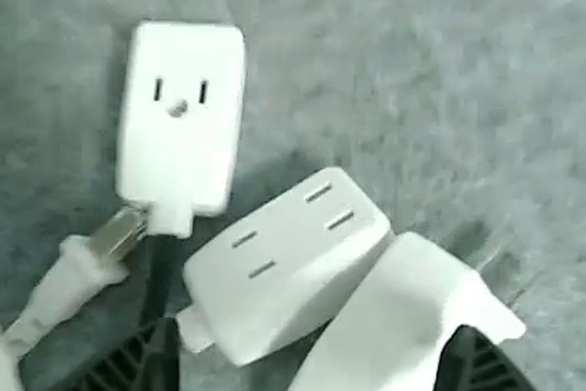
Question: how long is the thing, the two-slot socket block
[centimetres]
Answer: approximately 5.2 centimetres

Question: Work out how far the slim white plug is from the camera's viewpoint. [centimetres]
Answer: approximately 15.9 centimetres

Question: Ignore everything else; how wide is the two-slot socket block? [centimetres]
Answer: approximately 3.3 centimetres

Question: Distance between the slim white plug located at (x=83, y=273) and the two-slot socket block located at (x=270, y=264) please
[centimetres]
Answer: approximately 4.8 centimetres

